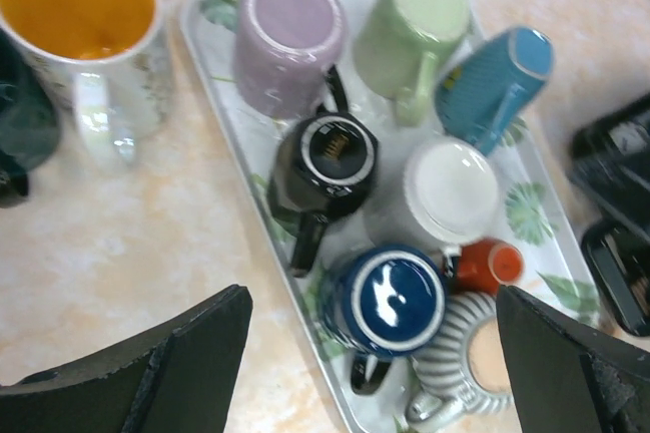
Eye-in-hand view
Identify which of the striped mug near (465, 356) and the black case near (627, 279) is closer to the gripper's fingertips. the striped mug
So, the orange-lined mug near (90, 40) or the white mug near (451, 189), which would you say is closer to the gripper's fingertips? the white mug
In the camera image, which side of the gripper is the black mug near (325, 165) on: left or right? left
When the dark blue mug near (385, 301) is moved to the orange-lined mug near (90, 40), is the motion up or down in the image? up
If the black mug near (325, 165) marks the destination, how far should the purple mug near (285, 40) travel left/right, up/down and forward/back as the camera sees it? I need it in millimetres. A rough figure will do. right: 33 mm / down: 99 mm / back: 34 mm
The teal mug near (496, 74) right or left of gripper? right
